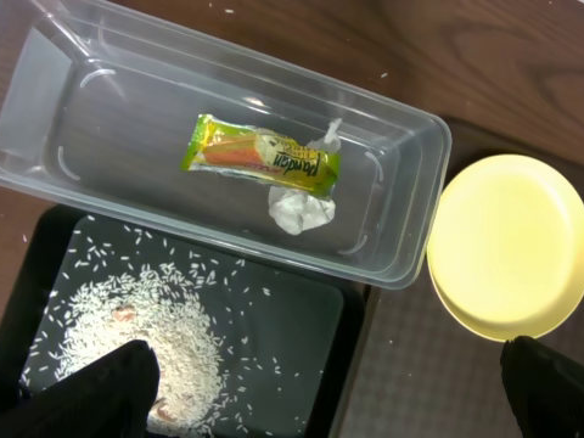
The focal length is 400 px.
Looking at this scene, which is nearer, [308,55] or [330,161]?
[330,161]

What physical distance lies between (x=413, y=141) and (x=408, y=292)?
0.490 feet

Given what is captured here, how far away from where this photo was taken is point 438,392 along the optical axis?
0.380 metres

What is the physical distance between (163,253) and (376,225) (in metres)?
0.197

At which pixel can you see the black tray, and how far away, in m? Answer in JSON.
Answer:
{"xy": [288, 329], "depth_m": 0.371}

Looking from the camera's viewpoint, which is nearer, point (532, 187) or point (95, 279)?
point (95, 279)

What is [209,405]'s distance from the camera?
36.1cm

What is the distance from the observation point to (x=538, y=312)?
1.272 feet

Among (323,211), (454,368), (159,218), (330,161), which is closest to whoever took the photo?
(159,218)

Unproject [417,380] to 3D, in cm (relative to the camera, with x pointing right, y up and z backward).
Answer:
(12.4, -15.9, -37.8)

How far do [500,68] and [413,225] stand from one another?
242 mm

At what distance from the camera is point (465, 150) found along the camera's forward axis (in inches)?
15.51

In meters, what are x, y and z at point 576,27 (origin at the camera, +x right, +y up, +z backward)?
(0.322, 0.217, -0.417)

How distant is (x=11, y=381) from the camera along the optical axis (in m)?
0.346

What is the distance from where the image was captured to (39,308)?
0.351 metres

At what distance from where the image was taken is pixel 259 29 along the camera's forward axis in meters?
0.385

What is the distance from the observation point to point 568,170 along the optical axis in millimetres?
406

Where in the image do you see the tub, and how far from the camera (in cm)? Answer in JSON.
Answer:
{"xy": [7, 159], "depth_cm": 32.8}

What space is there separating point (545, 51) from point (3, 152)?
1.734 ft
